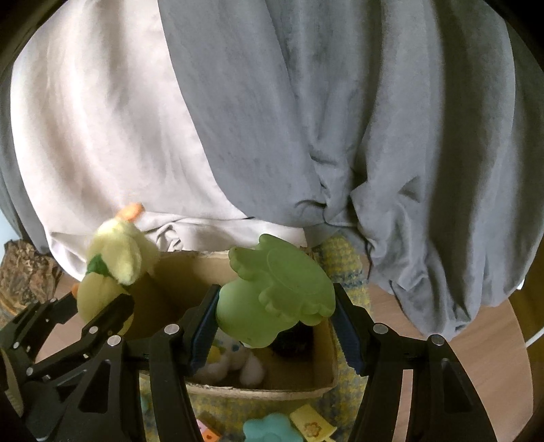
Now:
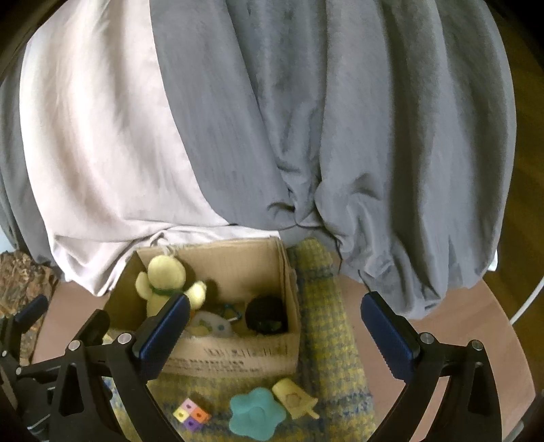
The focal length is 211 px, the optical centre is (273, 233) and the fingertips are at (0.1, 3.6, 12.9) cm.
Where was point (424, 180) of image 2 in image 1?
[482, 194]
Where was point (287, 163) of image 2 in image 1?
[322, 153]
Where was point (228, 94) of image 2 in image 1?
[253, 64]
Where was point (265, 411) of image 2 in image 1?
[281, 439]
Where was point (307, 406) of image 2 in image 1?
[326, 435]
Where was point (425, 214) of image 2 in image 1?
[476, 231]
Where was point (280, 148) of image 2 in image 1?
[315, 134]
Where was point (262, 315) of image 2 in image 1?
[287, 337]
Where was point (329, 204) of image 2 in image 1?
[371, 207]
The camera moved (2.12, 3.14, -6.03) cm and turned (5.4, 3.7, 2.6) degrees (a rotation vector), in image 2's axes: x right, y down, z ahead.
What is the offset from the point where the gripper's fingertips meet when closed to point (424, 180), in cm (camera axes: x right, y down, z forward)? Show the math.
In image 1: (482, 194)
Lens distortion: too large to triangulate
Estimated depth ≈ 23.2 cm
Right of the camera ≈ 21.2 cm
Down from the camera ≈ -7.5 cm
From the fingertips = (right, down, depth) - fingertips = (21.2, -7.5, 23.2) - (0.1, 3.6, 12.9) = (21.1, -11.1, 10.3) cm
Between the fingers? no
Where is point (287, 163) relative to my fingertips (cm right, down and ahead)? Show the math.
In image 1: (322, 153)
Lens distortion: too large to triangulate
Estimated depth ≈ 34.5 cm
Right of the camera ≈ 2.4 cm
Down from the camera ≈ -11.9 cm
From the fingertips = (right, down, depth) - fingertips = (2.4, -11.9, 34.5) - (0.1, 3.6, 12.9) = (2.3, -15.5, 21.6) cm
Between the fingers? no
